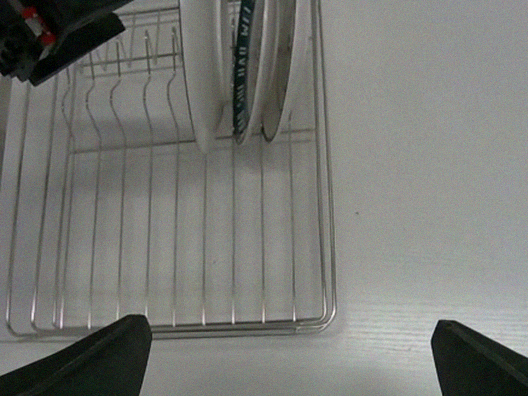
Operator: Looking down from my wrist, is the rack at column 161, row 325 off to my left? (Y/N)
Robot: Y
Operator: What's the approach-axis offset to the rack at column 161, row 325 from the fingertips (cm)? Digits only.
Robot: 18.7
